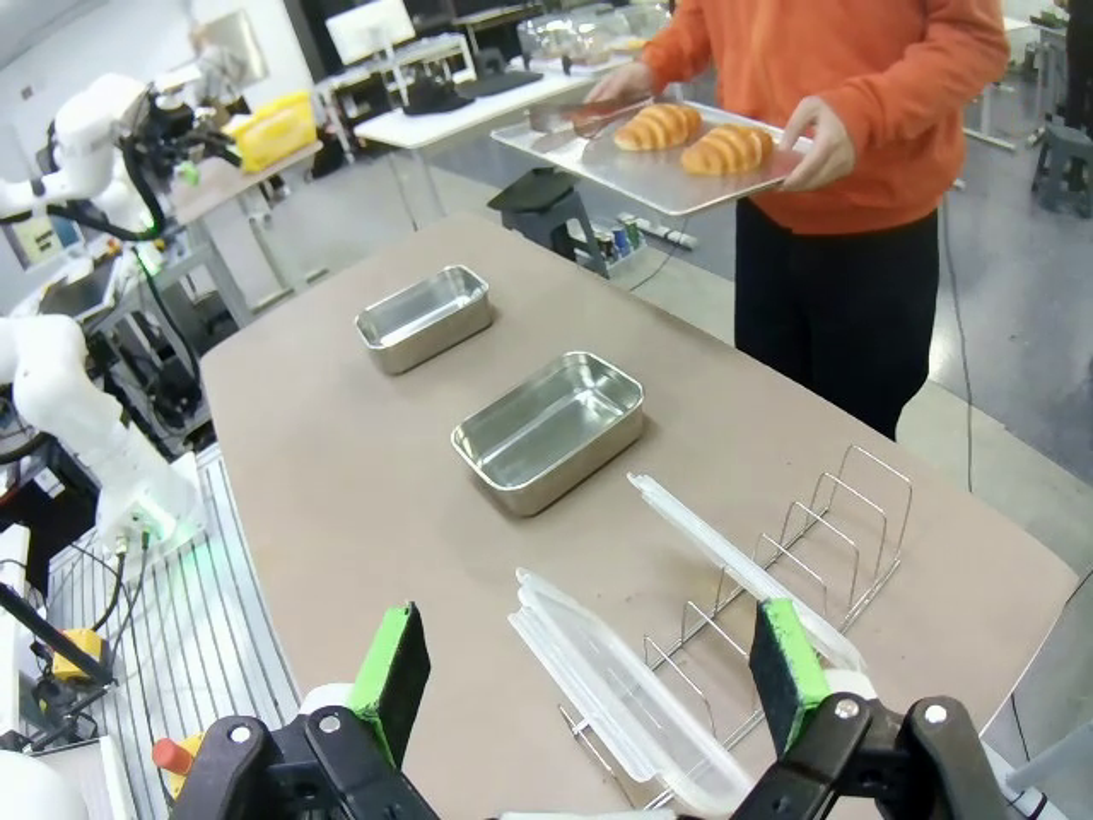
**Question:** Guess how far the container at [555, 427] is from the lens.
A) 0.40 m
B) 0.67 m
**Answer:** B

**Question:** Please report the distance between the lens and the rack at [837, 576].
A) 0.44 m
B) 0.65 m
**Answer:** A

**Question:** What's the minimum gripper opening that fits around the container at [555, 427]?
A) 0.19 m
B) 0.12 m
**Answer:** A

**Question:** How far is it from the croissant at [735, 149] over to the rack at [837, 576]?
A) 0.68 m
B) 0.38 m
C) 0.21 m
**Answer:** B

